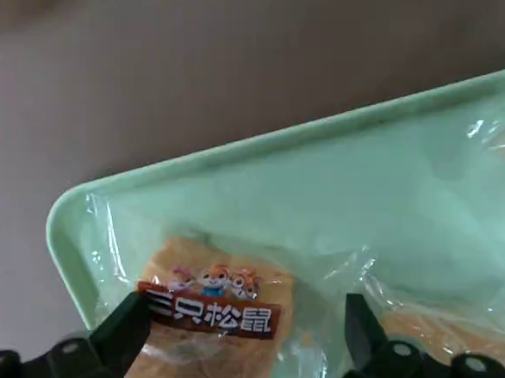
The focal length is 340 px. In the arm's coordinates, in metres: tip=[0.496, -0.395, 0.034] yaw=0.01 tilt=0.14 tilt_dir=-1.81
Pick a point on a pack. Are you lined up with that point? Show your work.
Pack: pixel (215, 310)
Going straight down, the gripper lands at: (249, 298)
Error right in the image ≈ -0.013 m
Error up in the image ≈ 0.002 m
Image right, in the arm's axes = (cos(yaw), sin(yaw)) = (cos(0.01), sin(0.01)) = (1.000, 0.010)
Image up, in the arm's axes = (-sin(yaw), cos(yaw)) = (-0.010, 1.000)
Move = error right × image right + error up × image up = -0.013 × (1.000, 0.010) + 0.002 × (-0.010, 1.000) = (-0.013, 0.002) m
New position = tip + move = (0.496, -0.395) + (-0.013, 0.002) = (0.483, -0.393) m
Distance to move = √((-0.013)² + 0.002²) = 0.013 m
Lined up (within 0.02 m)? 0.013 < 0.02, so yes
